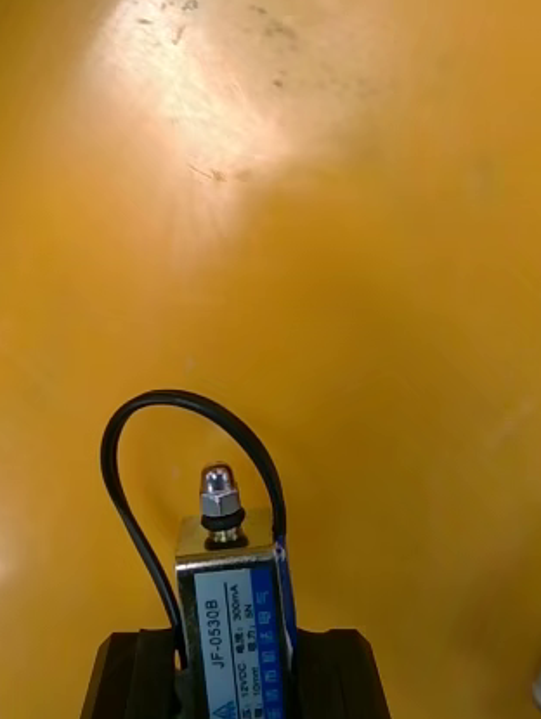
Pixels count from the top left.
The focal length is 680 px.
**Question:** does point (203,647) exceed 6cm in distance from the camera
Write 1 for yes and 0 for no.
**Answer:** 1

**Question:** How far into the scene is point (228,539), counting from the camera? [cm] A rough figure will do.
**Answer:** 10cm

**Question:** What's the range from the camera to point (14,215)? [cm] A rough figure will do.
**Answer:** 12cm

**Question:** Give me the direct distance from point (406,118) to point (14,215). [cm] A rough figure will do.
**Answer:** 7cm

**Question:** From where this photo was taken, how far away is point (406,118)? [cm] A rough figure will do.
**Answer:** 11cm

